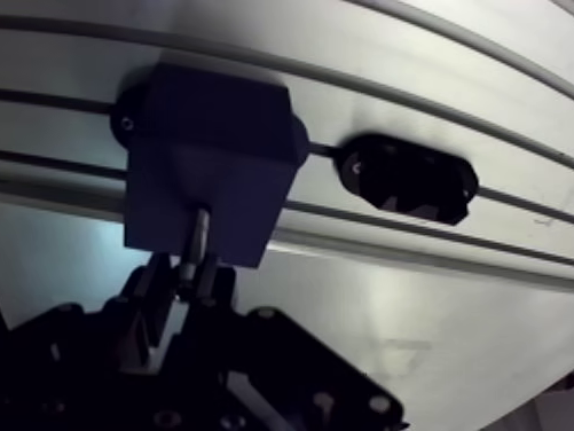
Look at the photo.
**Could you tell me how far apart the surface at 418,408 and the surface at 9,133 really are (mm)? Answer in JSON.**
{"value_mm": 623}

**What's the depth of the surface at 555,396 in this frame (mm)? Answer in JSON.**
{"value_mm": 2187}

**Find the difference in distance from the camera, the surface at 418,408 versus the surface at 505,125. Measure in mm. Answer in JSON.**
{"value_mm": 334}

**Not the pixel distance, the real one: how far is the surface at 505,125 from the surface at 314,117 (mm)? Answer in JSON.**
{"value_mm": 129}

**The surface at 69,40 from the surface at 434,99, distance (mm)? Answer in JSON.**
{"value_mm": 212}

